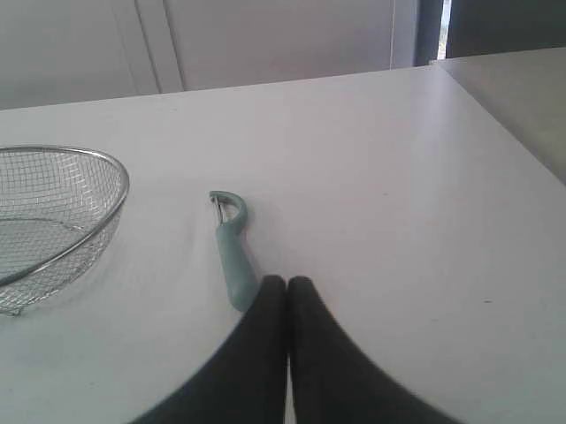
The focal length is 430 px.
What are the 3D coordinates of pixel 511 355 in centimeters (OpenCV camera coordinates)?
(14.4, 10.2, 27.7)

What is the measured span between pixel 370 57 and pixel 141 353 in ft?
3.105

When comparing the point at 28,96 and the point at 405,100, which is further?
the point at 28,96

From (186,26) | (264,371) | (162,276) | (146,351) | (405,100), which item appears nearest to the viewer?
(264,371)

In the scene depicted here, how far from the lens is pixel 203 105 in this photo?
68.0 cm

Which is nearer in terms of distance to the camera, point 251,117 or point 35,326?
point 35,326

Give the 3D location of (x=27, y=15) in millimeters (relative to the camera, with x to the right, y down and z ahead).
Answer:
(-568, -396, 978)

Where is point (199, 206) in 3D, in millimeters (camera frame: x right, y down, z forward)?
(-86, 13, 449)

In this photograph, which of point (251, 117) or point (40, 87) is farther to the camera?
point (40, 87)

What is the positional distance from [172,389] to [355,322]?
0.130 meters

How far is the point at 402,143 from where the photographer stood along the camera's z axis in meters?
0.517

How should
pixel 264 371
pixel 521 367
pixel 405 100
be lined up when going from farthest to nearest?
pixel 405 100 → pixel 521 367 → pixel 264 371

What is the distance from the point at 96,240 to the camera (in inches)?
13.34

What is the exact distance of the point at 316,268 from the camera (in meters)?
0.358

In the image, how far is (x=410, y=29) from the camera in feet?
3.439

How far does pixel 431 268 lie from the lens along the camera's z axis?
1.131 ft

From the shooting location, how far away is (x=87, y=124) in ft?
2.153

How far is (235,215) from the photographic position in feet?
1.419

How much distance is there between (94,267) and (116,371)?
4.56 inches

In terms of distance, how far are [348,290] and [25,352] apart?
0.238m

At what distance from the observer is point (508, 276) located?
33.2 cm

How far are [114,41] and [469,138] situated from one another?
842 mm

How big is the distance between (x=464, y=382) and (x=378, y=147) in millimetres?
303
